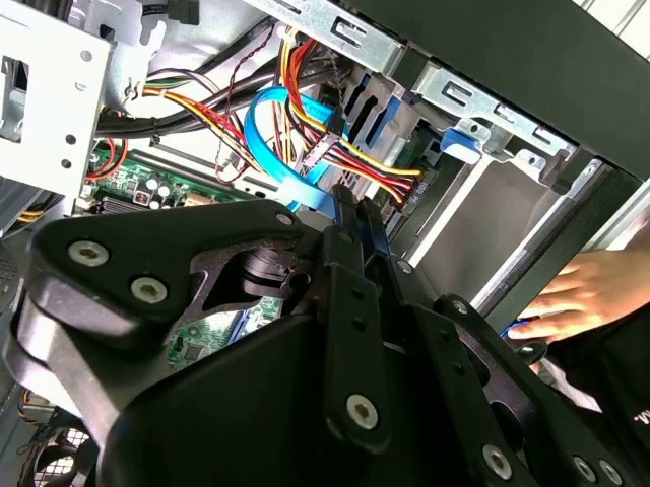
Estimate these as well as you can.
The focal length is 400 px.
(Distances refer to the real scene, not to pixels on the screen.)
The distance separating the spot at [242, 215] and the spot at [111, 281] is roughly 4.3 centimeters.
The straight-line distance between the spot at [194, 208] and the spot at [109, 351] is 4.0 centimeters.
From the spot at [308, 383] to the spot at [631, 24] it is 40.5 centimeters.
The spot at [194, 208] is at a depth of 9.8 centimeters.
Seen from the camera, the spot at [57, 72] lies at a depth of 12.9 centimeters.
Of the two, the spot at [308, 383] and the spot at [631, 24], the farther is the spot at [631, 24].
